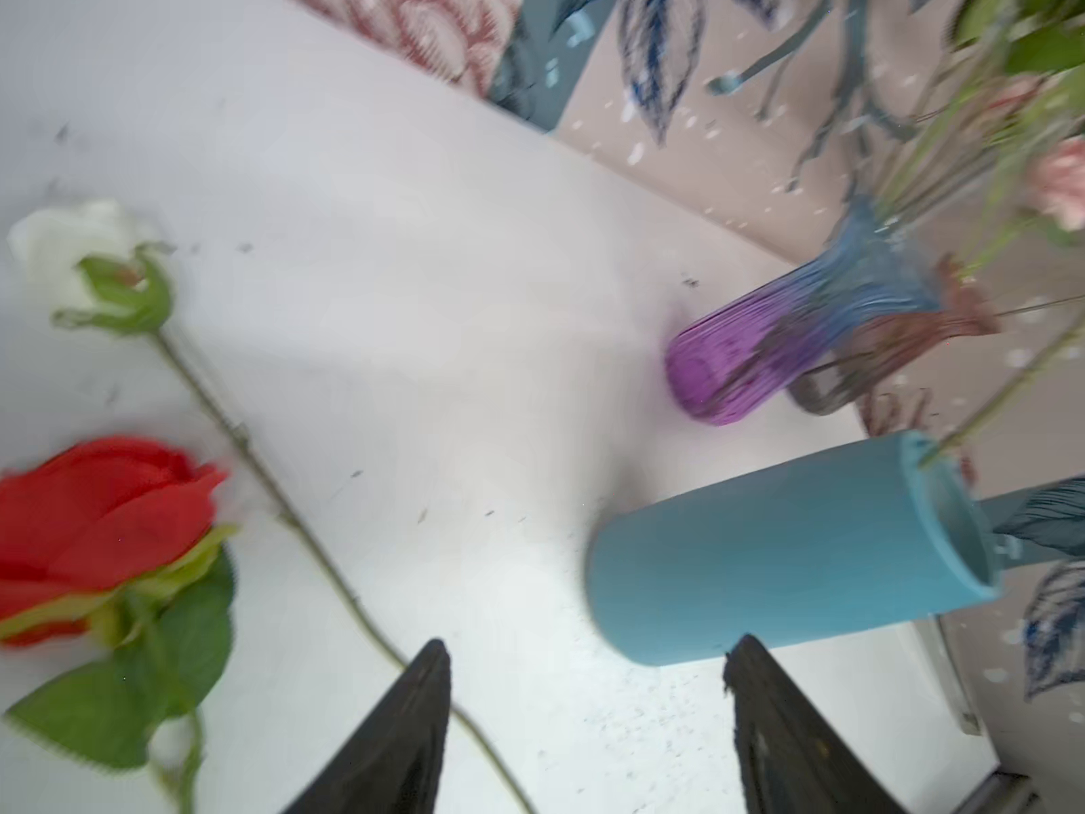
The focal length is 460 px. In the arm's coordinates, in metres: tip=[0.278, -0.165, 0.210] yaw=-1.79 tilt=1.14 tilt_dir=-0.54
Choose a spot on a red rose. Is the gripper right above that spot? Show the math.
Red rose: at (64, 530)
Where the gripper would land: (360, 695)
Error right in the image ~ -0.122 m
Error up in the image ~ 0.045 m
Image right, in the arm's axes = (cos(yaw), sin(yaw)) = (cos(-1.79), sin(-1.79)) = (-0.217, -0.976)
Image up, in the arm's axes = (-sin(yaw), cos(yaw)) = (0.976, -0.217)
Move = error right * image right + error up * image up = -0.122 * (-0.217, -0.976) + 0.045 * (0.976, -0.217) = (0.070, 0.109) m
New position = tip + move = (0.278, -0.165) + (0.070, 0.109) = (0.348, -0.056) m
Length of the move = sqrt(0.070**2 + 0.109**2) = 0.130 m
Lined up (within 0.02 m)? 0.130 >= 0.02, so no
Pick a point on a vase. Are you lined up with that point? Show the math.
Vase: at (842, 540)
Where the gripper would land: (360, 695)
Error right in the image ~ 0.144 m
Error up in the image ~ 0.051 m
Image right, in the arm's axes = (cos(yaw), sin(yaw)) = (cos(-1.79), sin(-1.79)) = (-0.217, -0.976)
Image up, in the arm's axes = (-sin(yaw), cos(yaw)) = (0.976, -0.217)
Move = error right * image right + error up * image up = 0.144 * (-0.217, -0.976) + 0.051 * (0.976, -0.217) = (0.019, -0.152) m
New position = tip + move = (0.278, -0.165) + (0.019, -0.152) = (0.297, -0.317) m
Length of the move = sqrt(0.019**2 + (-0.152)**2) = 0.153 m
Lined up (within 0.02 m)? 0.153 >= 0.02, so no
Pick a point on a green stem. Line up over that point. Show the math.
Green stem: at (290, 515)
Where the gripper would land: (360, 695)
Error right in the image ~ -0.054 m
Error up in the image ~ 0.076 m
Image right, in the arm's axes = (cos(yaw), sin(yaw)) = (cos(-1.79), sin(-1.79)) = (-0.217, -0.976)
Image up, in the arm's axes = (-sin(yaw), cos(yaw)) = (0.976, -0.217)
Move = error right * image right + error up * image up = -0.054 * (-0.217, -0.976) + 0.076 * (0.976, -0.217) = (0.086, 0.036) m
New position = tip + move = (0.278, -0.165) + (0.086, 0.036) = (0.364, -0.129) m
Length of the move = sqrt(0.086**2 + 0.036**2) = 0.093 m
Already lined up (within 0.02 m)? 0.093 >= 0.02, so no
